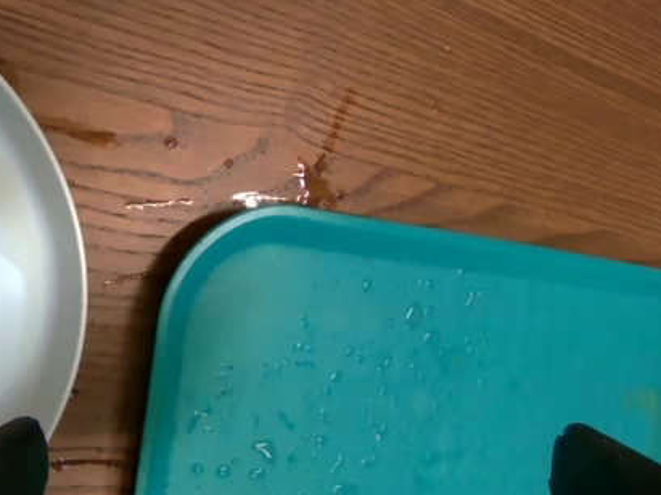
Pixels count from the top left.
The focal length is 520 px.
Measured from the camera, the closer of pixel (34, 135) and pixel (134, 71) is pixel (34, 135).
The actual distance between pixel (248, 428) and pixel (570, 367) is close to 7.9 inches.
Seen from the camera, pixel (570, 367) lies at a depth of 12.3 inches.
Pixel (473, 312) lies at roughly 10.7 inches from the camera.
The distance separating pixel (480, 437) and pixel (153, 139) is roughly 8.6 inches.
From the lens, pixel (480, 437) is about 10.9 inches away.
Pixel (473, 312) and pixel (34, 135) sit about 8.4 inches from each other.
